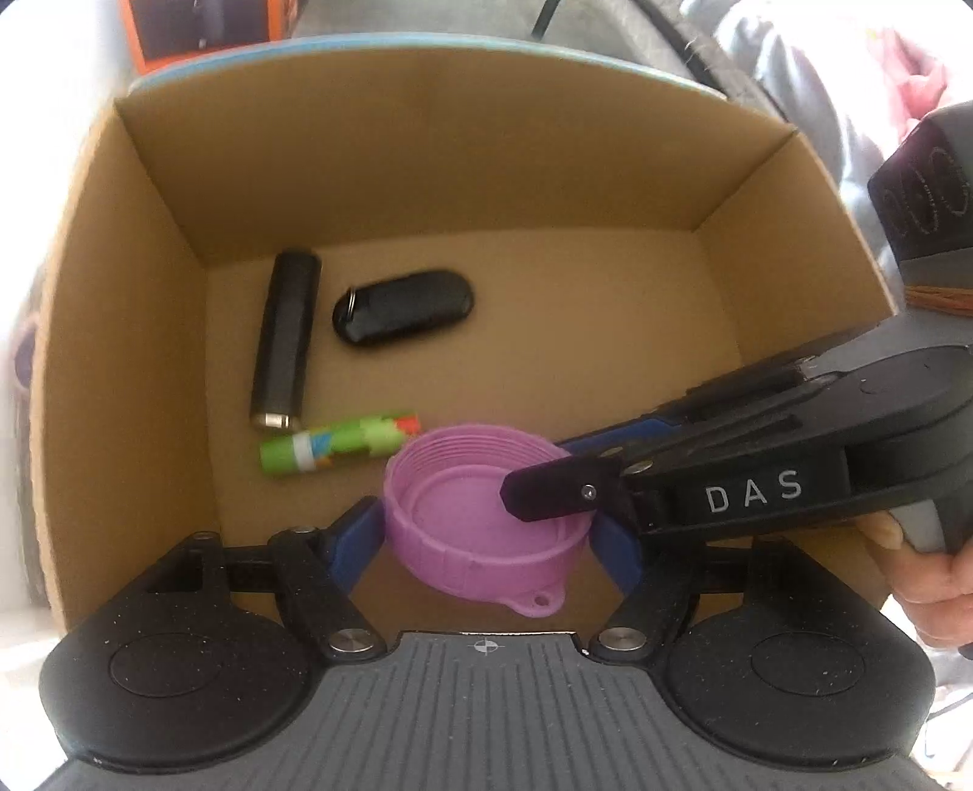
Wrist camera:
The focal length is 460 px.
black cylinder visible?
Yep.
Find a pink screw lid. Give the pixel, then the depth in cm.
x=480, y=518, 15 cm
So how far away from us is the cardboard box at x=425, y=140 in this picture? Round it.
Roughly 15 cm.
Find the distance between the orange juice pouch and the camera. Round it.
Not visible.
